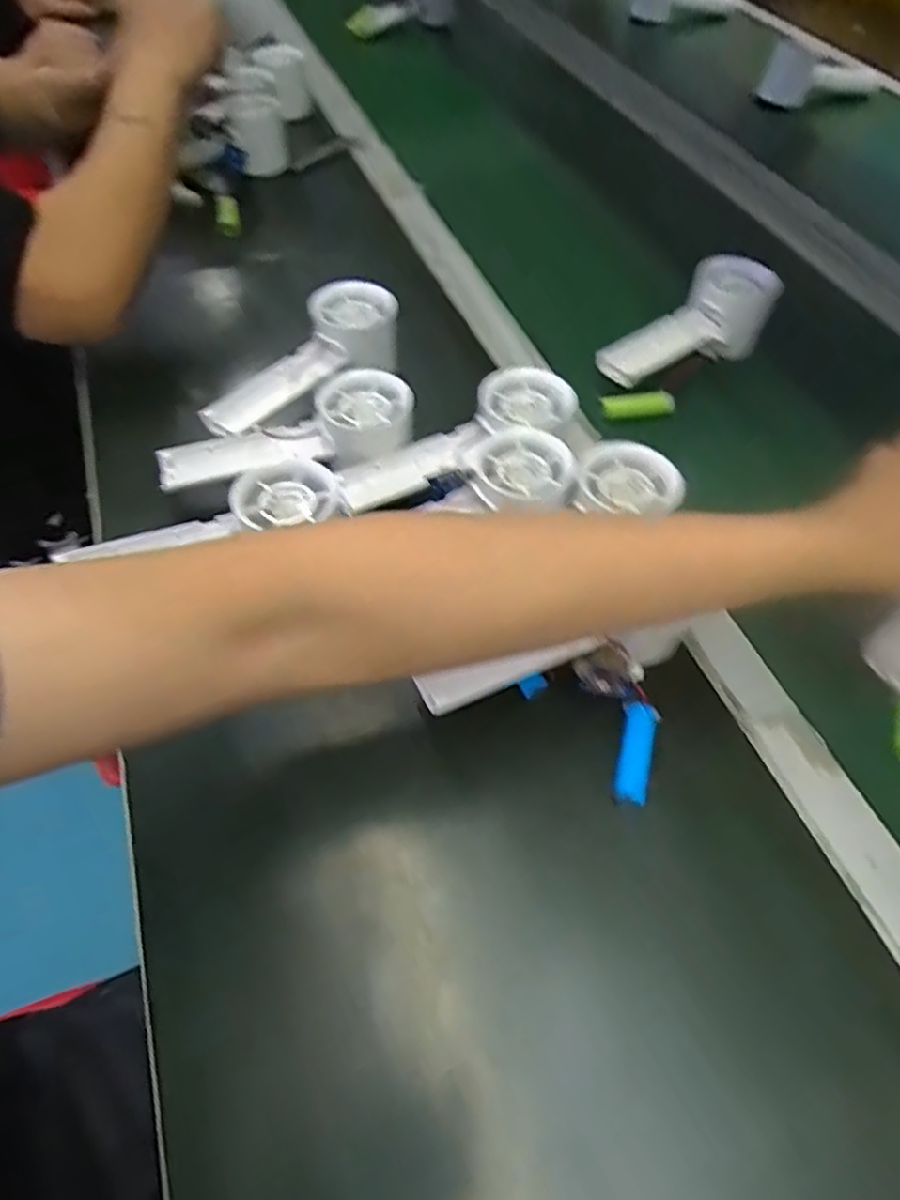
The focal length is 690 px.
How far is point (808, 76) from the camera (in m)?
0.890
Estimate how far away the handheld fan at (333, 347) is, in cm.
47.8
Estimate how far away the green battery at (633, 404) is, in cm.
51.4
